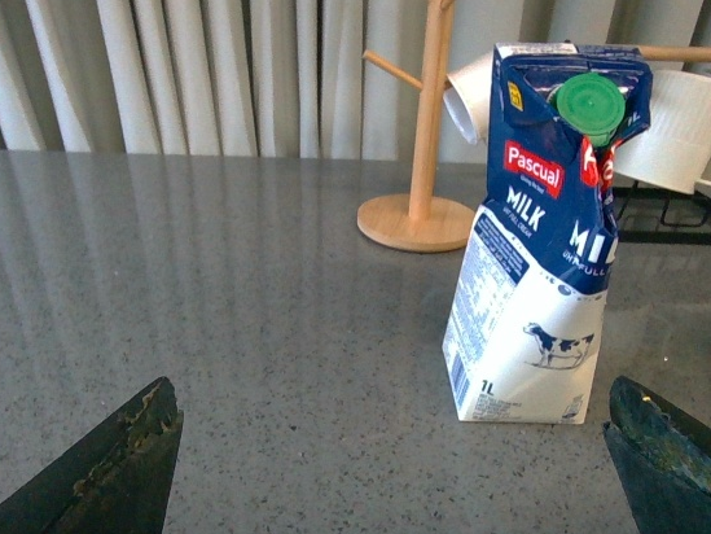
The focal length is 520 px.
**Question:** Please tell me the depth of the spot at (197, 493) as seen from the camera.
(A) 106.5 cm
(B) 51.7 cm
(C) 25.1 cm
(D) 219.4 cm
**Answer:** C

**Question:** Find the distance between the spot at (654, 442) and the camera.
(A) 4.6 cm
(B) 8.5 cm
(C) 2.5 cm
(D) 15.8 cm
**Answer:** B

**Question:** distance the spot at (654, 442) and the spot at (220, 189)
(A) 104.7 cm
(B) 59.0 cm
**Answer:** B

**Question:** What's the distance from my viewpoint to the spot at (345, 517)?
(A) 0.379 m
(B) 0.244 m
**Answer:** B

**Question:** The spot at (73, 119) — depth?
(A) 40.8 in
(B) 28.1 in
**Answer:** B

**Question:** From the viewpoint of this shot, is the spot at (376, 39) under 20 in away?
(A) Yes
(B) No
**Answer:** B

